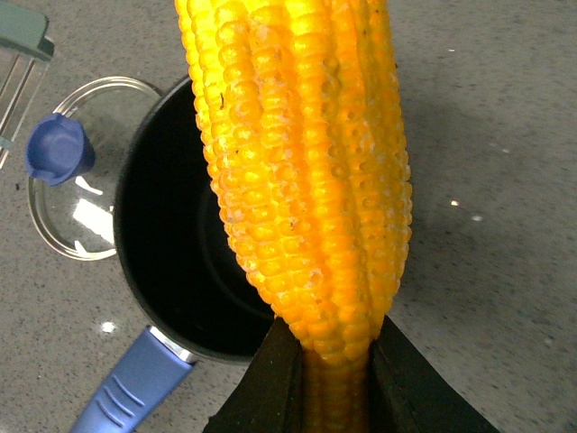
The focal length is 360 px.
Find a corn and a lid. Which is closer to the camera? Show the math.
Corn: at (295, 87), depth ~ 7.1 cm
Lid: at (95, 122), depth ~ 35.0 cm
Depths: 7.1 < 35.0
Answer: corn
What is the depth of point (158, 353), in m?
0.20
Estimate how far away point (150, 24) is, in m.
0.35
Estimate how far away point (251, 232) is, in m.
0.08
